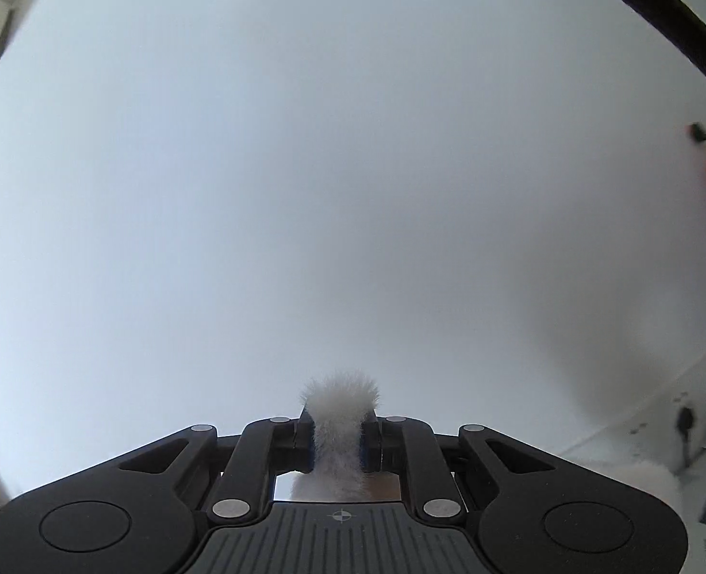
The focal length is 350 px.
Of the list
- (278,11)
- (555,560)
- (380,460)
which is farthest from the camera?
(278,11)

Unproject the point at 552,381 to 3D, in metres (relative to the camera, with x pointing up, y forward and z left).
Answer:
(-0.081, 0.284, -0.182)

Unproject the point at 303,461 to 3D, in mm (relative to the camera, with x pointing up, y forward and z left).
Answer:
(-48, 91, 13)

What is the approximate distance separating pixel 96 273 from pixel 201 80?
8.29 inches

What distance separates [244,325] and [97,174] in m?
0.219

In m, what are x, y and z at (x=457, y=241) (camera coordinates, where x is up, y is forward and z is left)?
(0.037, 0.281, -0.084)

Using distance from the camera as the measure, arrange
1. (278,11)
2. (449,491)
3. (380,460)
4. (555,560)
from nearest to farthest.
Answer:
1. (555,560)
2. (449,491)
3. (380,460)
4. (278,11)

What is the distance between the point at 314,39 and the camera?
262 mm

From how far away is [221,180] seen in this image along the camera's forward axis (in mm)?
279

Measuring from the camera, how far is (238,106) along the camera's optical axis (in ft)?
0.889

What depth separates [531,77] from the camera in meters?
0.263

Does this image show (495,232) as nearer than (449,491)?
No

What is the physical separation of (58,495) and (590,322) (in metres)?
0.369

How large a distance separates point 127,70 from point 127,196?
13.8 centimetres

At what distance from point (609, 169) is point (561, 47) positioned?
132 mm

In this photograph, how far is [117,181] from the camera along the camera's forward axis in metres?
0.282

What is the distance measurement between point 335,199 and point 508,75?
0.651 feet

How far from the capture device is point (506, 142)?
0.272m

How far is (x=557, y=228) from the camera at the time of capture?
0.278 m

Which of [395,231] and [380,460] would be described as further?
[395,231]

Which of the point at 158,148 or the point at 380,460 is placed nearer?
the point at 380,460

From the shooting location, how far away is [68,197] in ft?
0.936

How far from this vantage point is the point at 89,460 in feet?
1.013
